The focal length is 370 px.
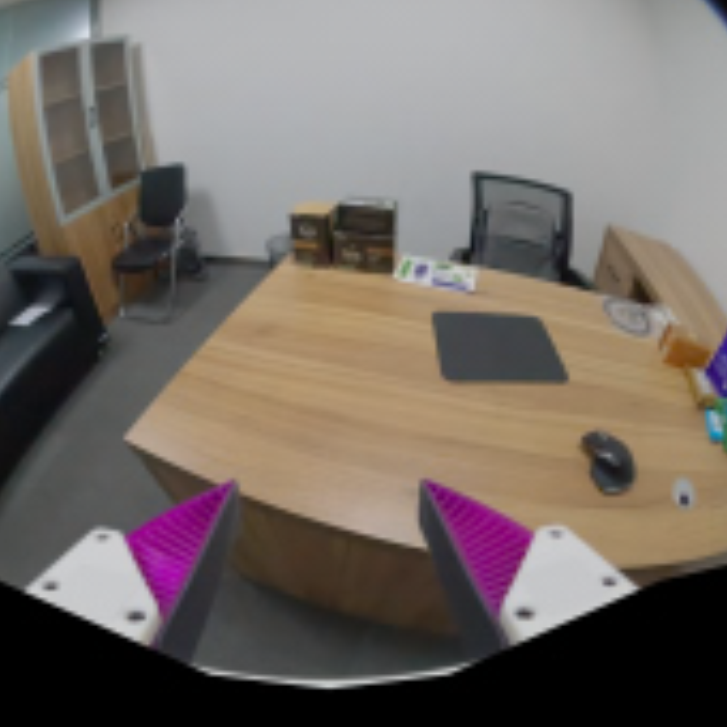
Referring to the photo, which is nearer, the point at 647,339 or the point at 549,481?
the point at 549,481

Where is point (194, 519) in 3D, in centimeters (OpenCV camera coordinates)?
(-6.0, 5.8, 11.8)

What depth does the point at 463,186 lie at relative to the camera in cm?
180.9

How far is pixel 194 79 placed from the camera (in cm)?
160.2

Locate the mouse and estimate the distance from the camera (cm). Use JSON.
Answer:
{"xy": [609, 459], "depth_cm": 45.7}

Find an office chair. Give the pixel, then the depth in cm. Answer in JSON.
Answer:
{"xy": [519, 224], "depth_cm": 119.5}

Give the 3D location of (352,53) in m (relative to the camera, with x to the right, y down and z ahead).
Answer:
(-0.011, -1.586, 1.425)

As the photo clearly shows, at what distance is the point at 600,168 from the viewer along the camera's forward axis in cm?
148.1

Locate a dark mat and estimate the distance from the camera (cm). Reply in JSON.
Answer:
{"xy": [498, 352], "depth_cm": 69.2}

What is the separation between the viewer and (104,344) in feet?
5.581

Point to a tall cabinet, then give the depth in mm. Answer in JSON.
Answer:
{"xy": [91, 147], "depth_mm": 1438}

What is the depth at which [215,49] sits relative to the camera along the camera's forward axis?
1.455m

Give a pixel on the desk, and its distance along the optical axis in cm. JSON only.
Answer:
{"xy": [344, 408], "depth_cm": 59.0}

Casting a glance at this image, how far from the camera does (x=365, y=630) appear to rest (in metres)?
0.917

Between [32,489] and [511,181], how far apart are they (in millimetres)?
2440

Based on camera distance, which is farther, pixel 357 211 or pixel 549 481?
pixel 357 211

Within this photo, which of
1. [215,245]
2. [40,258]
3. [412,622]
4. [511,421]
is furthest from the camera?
[215,245]

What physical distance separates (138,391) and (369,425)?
151.5cm

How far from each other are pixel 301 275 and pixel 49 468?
1.487 m

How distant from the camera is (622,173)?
1441 mm

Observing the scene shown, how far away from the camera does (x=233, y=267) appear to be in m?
2.527
